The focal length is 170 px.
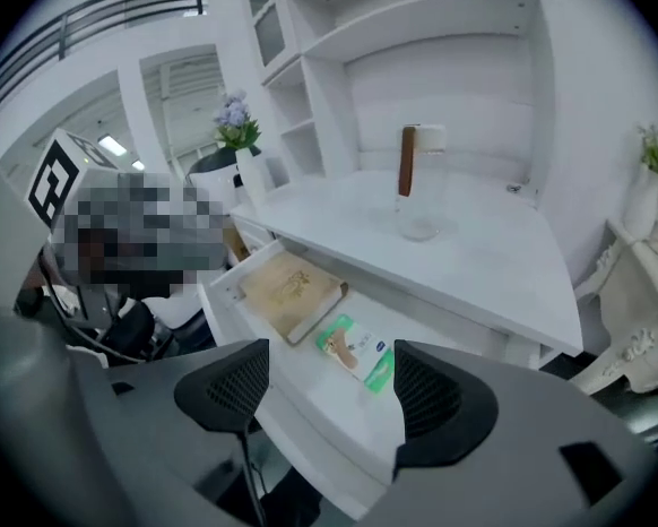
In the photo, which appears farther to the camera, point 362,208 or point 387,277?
point 362,208

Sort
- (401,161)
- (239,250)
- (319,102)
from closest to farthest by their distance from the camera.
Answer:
(401,161)
(319,102)
(239,250)

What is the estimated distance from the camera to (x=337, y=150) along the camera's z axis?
2.056 ft

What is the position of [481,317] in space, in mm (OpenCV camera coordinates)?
(163, 60, 142)

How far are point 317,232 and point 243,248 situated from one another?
715 mm

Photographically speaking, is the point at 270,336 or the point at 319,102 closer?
the point at 270,336

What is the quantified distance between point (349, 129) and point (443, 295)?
30.53 inches

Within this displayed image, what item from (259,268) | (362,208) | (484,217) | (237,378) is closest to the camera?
(237,378)

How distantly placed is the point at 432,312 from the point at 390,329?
86 mm

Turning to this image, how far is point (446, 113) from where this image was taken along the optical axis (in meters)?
0.394

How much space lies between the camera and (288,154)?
0.749 meters

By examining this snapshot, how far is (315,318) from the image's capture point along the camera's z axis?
0.306 m

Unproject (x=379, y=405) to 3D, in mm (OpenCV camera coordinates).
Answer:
(67, 195, 191)

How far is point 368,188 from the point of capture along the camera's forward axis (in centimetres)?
49.3

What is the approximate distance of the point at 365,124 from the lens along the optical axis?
0.620 metres

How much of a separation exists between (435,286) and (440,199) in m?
0.118

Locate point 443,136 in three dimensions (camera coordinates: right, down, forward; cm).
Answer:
(13.2, -14.7, 14.5)

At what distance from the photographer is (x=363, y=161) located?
72.9cm

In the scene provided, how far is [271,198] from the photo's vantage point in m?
0.639

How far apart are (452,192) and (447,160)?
0.270 m

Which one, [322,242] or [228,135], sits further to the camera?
[228,135]

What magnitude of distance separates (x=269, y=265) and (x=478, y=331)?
0.464m

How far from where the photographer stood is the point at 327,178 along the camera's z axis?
656 millimetres
